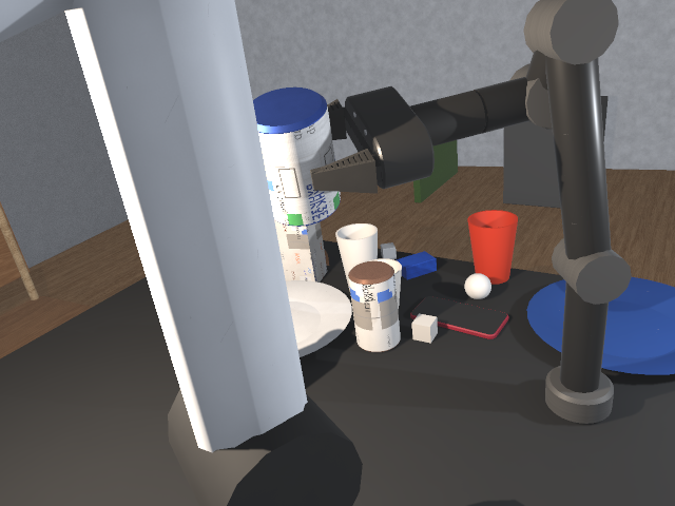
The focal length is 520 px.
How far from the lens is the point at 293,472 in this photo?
0.324 m

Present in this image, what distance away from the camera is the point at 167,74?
0.765ft

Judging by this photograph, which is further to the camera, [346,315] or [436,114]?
[346,315]

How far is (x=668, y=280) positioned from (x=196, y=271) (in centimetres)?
256.7

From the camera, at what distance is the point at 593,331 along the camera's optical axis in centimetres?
55.9

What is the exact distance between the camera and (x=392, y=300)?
742 millimetres

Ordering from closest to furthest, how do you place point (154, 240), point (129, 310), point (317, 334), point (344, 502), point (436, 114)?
point (154, 240)
point (344, 502)
point (436, 114)
point (317, 334)
point (129, 310)

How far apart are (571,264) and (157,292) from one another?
1.372 feet

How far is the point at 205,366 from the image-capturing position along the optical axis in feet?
0.981

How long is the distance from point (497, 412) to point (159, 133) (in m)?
0.538

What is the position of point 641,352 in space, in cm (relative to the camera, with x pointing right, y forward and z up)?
(40.1, 69.1, -13.2)

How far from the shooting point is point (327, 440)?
0.331 meters

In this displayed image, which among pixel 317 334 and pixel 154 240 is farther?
pixel 317 334

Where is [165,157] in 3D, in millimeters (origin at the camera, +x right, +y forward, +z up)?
(-81, 247, 45)

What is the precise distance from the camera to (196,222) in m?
0.262

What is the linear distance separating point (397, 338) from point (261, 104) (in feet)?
1.423

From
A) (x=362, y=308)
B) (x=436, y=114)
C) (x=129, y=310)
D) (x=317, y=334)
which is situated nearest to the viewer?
(x=436, y=114)

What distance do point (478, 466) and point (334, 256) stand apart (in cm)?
58.8

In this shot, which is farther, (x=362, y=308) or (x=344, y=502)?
(x=362, y=308)

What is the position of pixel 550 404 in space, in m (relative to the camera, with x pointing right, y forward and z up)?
(0.251, 0.619, -0.179)

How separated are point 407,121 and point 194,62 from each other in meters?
0.261

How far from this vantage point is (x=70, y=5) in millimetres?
228

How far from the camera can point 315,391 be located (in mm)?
709
